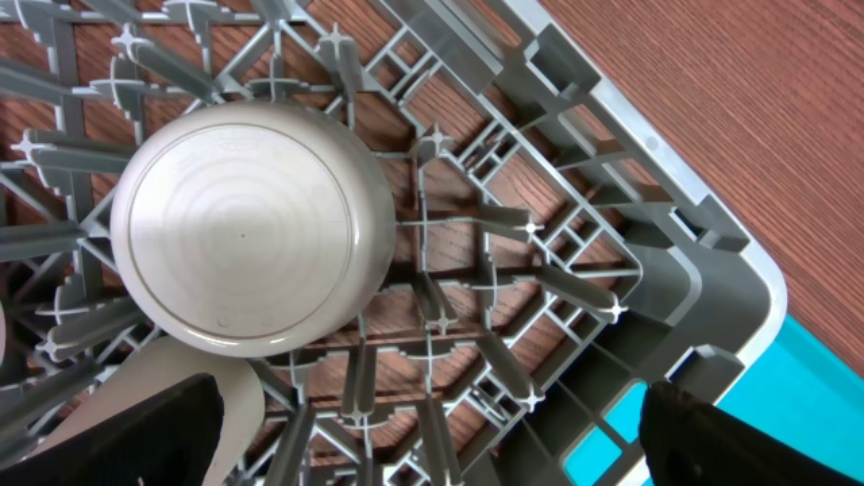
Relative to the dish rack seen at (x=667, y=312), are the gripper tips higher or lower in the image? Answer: Lower
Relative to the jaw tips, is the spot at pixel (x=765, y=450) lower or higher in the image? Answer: Lower
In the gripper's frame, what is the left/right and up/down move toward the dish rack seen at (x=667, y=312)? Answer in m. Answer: 0.128 meters to the right / 0.065 meters down
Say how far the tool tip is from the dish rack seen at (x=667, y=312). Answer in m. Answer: Around 0.191 meters
